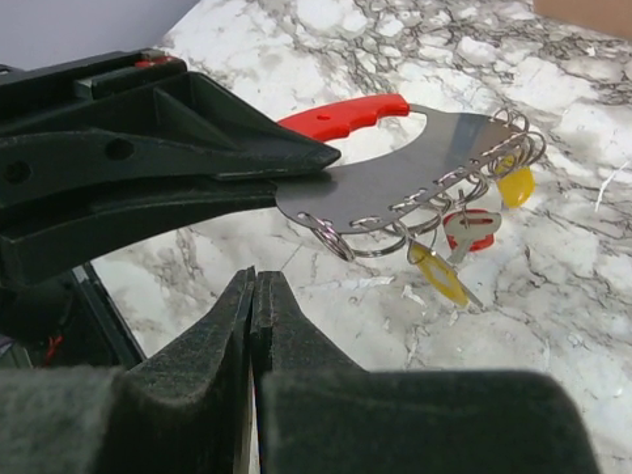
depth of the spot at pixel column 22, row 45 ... 57.7 centimeters.
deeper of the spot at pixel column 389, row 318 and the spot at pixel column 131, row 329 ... The spot at pixel column 131, row 329.
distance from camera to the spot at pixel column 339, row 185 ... 19.1 centimeters.
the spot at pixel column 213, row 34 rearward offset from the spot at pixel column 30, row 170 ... 43.6 centimeters.
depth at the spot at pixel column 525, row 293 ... 32.1 centimeters.
